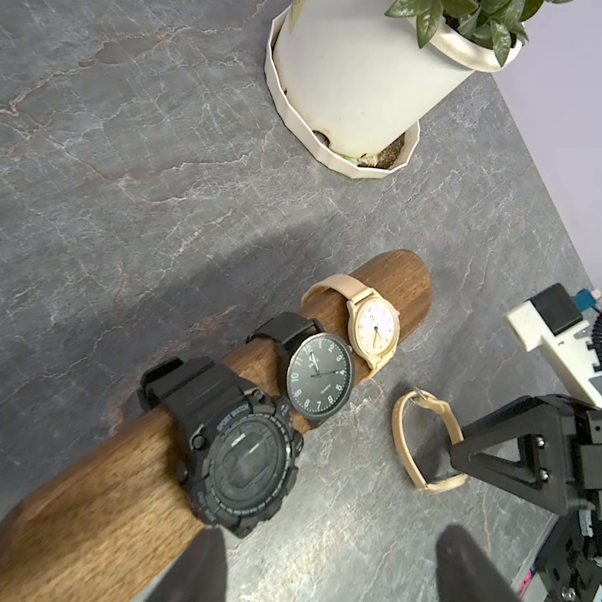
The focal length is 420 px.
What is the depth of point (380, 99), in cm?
31.3
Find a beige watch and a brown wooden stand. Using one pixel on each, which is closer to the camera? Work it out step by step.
Beige watch: at (374, 323), depth ≈ 22.6 cm
Brown wooden stand: at (102, 528), depth ≈ 14.8 cm
Comparison: 14.8 < 22.6
Closer to the camera: brown wooden stand
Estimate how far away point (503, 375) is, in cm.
42.6
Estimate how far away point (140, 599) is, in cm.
21.8
